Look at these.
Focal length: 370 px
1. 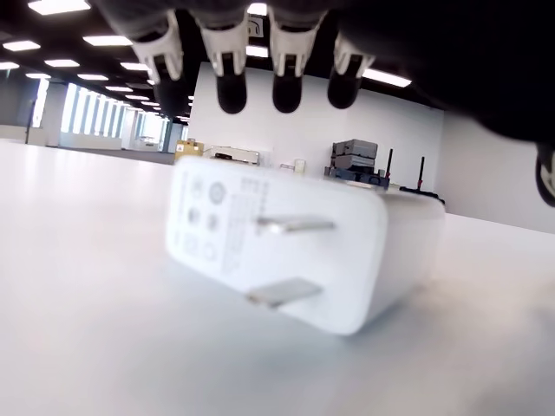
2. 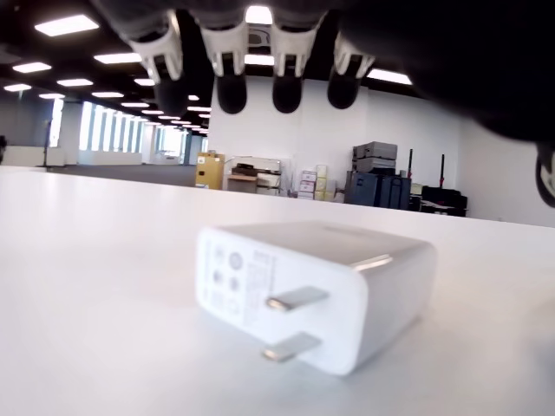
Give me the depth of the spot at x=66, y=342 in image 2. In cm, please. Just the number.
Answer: 8.0
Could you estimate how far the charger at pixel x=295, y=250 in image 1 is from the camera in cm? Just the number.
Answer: 7.0
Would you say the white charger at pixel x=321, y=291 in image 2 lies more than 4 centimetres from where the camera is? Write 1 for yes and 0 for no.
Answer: 1
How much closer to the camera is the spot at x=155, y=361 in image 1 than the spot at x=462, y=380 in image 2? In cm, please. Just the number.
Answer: 2.7
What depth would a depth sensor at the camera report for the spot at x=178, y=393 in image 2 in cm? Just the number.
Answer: 7.0
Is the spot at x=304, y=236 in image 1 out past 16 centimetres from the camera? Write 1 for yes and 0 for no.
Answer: 0
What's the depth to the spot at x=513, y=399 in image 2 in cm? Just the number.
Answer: 6.3
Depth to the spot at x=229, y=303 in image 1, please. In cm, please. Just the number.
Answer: 7.7
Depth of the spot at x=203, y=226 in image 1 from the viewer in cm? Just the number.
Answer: 8.6
